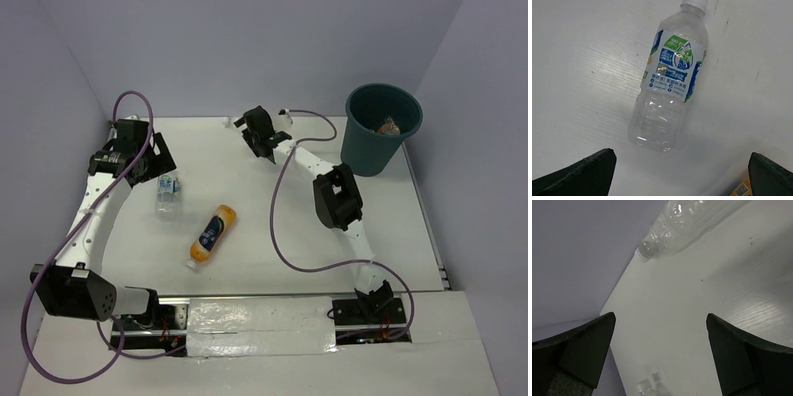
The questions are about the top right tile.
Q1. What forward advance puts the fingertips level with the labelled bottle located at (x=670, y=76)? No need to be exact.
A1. 14 cm

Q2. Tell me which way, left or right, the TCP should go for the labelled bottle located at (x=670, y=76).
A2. left

